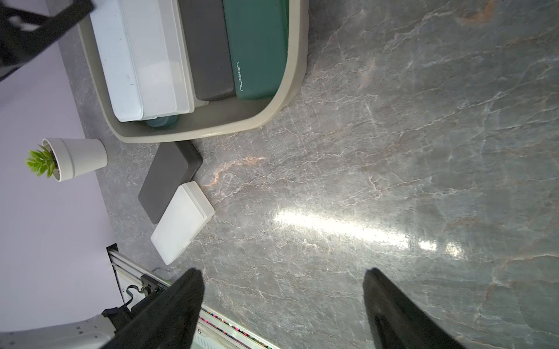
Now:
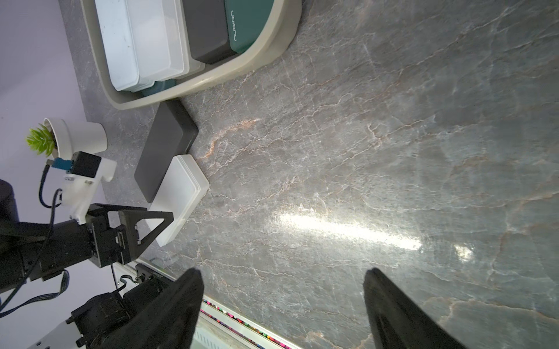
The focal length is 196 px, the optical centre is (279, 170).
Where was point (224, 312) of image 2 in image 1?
[230, 325]
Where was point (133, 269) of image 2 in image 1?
[138, 279]
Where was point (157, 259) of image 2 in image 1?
[161, 270]
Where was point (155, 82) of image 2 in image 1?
[159, 117]
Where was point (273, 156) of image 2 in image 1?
[278, 194]
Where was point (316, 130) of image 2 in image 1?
[319, 175]
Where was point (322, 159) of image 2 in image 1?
[325, 202]
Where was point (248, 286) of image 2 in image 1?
[254, 305]
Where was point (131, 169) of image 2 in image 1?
[134, 187]
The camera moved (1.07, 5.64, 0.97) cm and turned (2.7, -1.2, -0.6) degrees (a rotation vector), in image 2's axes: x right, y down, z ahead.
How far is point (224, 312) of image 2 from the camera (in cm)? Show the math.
Same point in image 1: (230, 325)
Lens distortion: small, but non-square pixels can throw off triangulation
Depth ≈ 36.7 cm
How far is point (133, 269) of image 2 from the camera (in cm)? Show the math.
Same point in image 1: (138, 279)
Lens distortion: small, but non-square pixels can throw off triangulation
Depth ≈ 54.9 cm
